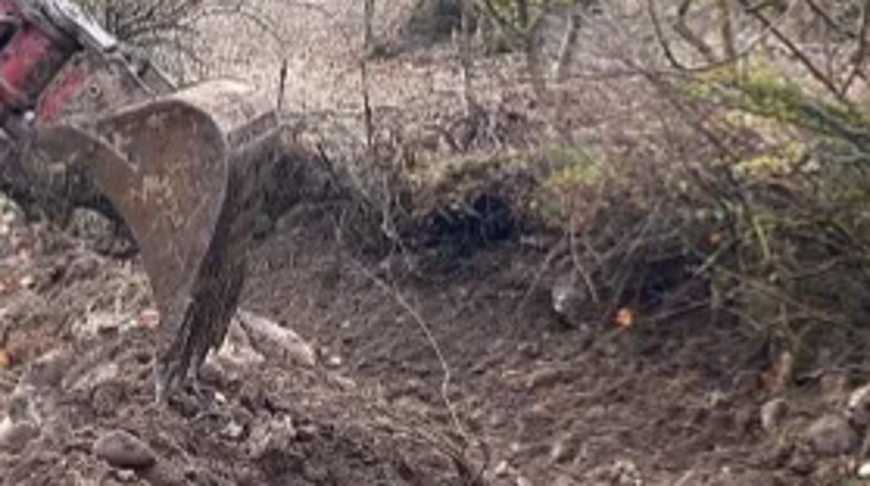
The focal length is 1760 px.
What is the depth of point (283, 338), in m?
8.090
